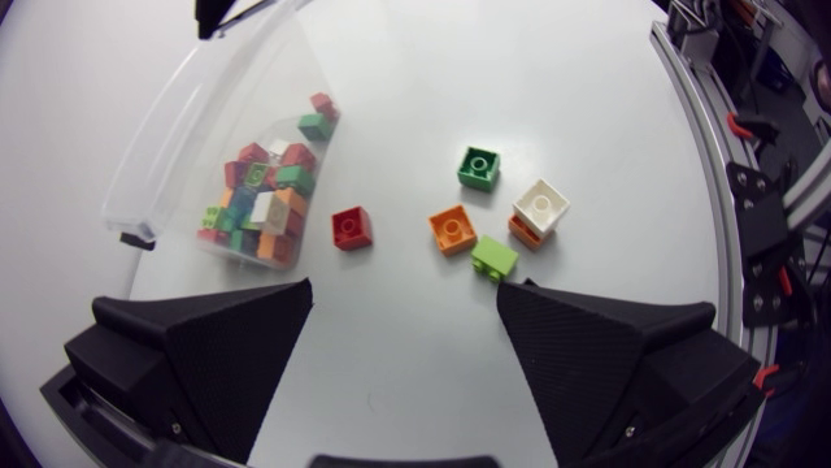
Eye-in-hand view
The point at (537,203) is 4cm above the table.
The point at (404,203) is 0cm above the table.
